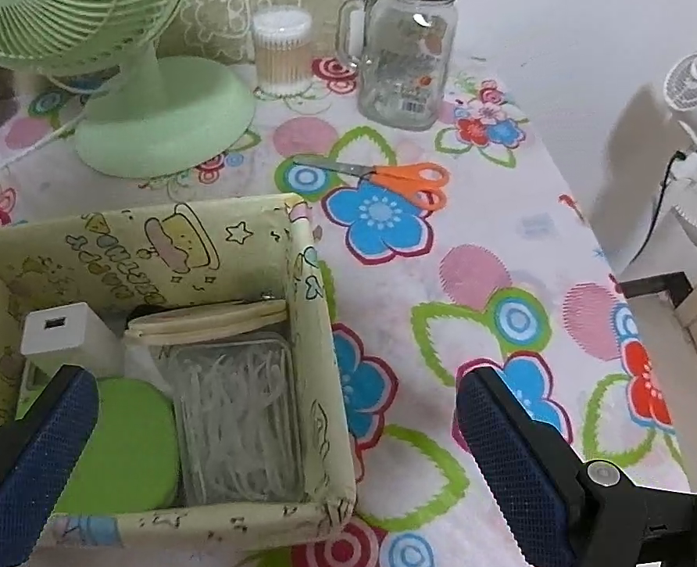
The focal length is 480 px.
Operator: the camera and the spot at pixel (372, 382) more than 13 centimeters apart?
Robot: yes
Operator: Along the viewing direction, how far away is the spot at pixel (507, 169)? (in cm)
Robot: Estimated at 39.9 centimeters.
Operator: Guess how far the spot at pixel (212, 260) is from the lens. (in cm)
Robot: 25.0 centimeters, roughly.
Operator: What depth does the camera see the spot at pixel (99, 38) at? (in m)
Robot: The spot at pixel (99, 38) sits about 0.238 meters away.
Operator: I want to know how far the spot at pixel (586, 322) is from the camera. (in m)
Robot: Around 0.318 meters.
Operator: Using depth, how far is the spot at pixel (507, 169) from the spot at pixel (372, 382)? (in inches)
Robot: Somewhere around 9.1 inches.
